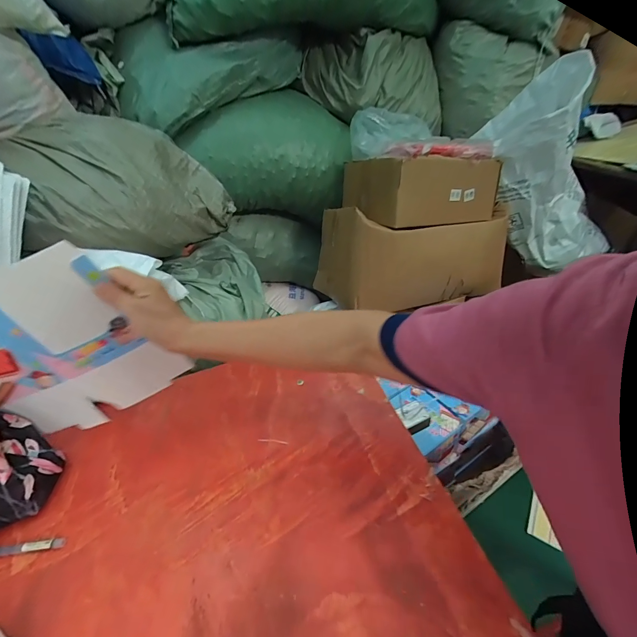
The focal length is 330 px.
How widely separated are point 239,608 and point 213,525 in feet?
0.287

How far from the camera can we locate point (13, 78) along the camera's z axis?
1.932 ft

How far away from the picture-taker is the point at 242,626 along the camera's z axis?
12.22 inches

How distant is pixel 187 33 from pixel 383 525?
1.074m

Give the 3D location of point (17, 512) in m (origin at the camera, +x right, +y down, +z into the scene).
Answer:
(-0.365, 0.236, 0.402)

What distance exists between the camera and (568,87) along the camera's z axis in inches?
33.93

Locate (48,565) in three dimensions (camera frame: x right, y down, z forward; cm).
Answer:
(-30.0, 27.5, 36.9)

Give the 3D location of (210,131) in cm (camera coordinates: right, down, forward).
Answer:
(-29.7, -51.3, 91.1)

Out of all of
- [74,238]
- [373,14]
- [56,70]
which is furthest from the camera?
[373,14]

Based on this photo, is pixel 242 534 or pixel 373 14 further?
pixel 373 14

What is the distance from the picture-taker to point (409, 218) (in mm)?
1012

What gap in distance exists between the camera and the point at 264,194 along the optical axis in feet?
3.326

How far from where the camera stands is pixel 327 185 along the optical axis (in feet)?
3.464

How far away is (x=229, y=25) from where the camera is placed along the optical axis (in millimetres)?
773

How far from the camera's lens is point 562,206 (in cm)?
103.1

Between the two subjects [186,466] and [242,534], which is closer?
[242,534]

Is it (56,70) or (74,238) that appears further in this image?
(56,70)

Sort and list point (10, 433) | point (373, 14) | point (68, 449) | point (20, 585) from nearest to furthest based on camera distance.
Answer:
point (20, 585) < point (10, 433) < point (68, 449) < point (373, 14)

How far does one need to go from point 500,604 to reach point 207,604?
0.909 feet

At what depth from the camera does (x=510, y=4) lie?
0.923 metres

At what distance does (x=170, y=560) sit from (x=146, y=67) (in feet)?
3.372

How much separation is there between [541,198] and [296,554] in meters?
1.136

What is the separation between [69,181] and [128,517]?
0.546 m
